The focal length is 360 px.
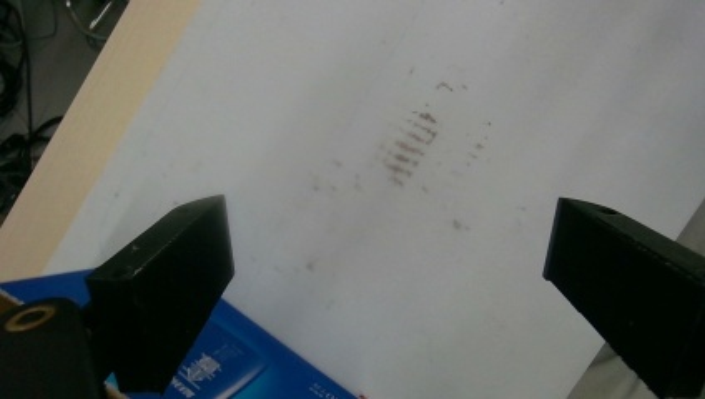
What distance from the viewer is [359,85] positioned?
13.68 inches

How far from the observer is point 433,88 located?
0.34m

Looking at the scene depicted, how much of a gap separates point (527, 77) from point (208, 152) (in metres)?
0.32

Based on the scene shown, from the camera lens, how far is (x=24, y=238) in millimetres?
412

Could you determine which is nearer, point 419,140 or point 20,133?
point 419,140

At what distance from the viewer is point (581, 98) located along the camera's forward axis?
32.0 centimetres

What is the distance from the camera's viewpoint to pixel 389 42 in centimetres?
34.5

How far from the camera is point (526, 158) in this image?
325 mm

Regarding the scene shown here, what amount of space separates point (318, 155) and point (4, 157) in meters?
1.35

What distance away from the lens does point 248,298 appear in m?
0.36

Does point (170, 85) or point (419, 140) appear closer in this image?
point (419, 140)

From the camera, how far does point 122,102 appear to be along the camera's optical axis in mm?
395

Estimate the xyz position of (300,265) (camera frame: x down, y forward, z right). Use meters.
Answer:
(0.063, 0.350, -0.051)

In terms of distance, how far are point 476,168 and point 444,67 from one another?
99 mm

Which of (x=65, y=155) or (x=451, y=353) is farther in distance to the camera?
(x=65, y=155)

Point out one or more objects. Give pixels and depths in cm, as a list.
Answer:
- sheet (350, 185): 34.6 cm

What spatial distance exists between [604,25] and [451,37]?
13.3cm

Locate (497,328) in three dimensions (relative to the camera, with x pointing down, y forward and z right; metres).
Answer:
(0.116, 0.324, 0.131)
